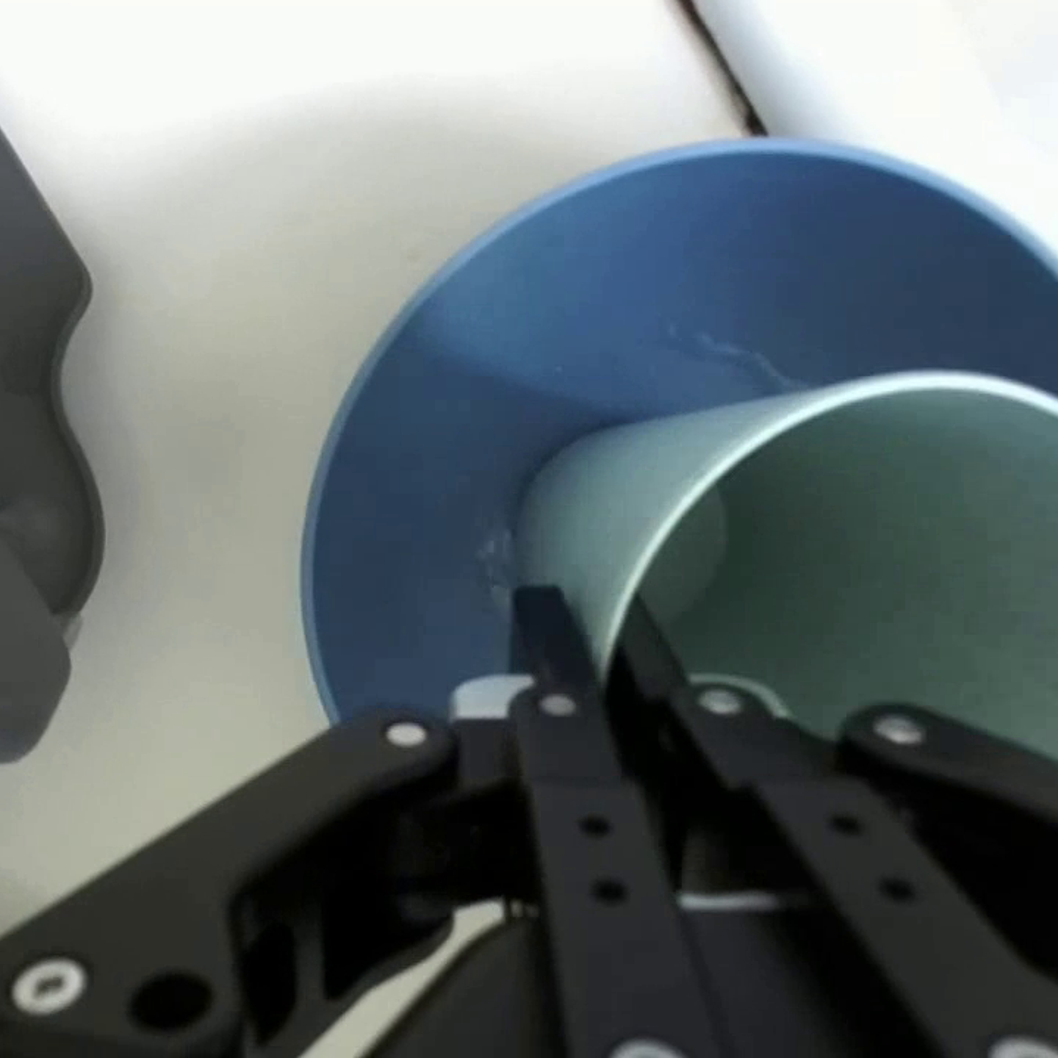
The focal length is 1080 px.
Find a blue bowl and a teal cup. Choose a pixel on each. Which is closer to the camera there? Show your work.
Blue bowl: pixel (745, 269), depth ≈ 23.8 cm
Teal cup: pixel (895, 538), depth ≈ 20.5 cm
Comparison: 20.5 < 23.8
Closer to the camera: teal cup
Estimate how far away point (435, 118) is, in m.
0.255
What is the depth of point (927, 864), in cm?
9.2
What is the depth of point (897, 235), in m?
0.211
